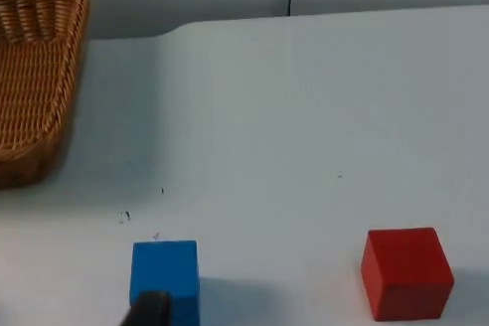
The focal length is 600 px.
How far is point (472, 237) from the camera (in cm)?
50.8
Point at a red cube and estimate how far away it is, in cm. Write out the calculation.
Location: (407, 273)
Opposite edges: (405, 229), (409, 320)
Span in the image = √((409 - 405)² + (320 - 229)²) = 91 px
Real span ≈ 6.8 cm
Depth = focal length · real span / span in the image = 600 · 6.8 / 91 = 44.8 cm
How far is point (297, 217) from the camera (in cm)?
53.6
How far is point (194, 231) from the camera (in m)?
0.532
